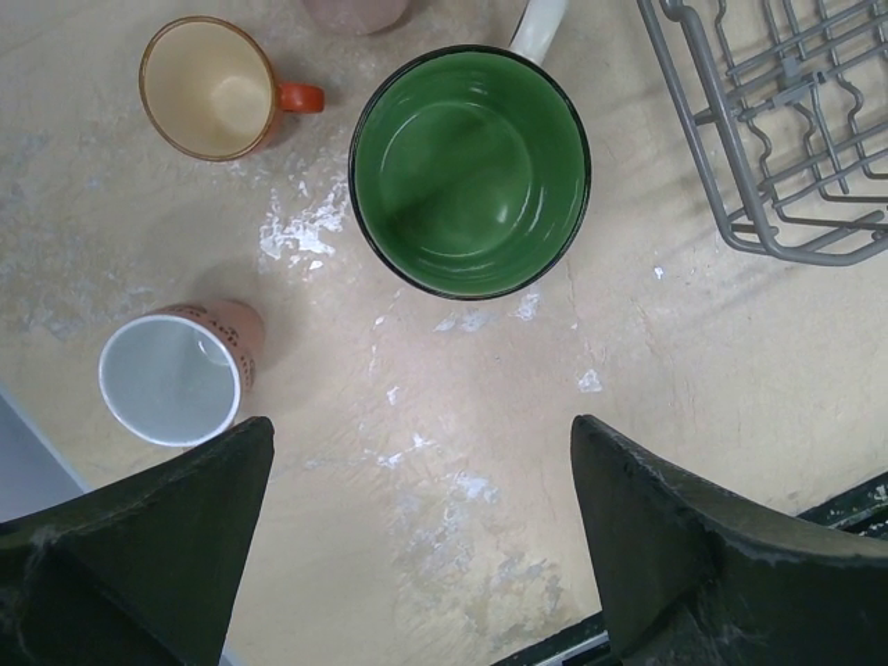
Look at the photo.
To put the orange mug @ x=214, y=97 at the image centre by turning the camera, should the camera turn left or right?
Left
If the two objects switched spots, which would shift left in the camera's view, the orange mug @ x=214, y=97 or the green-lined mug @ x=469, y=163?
The green-lined mug
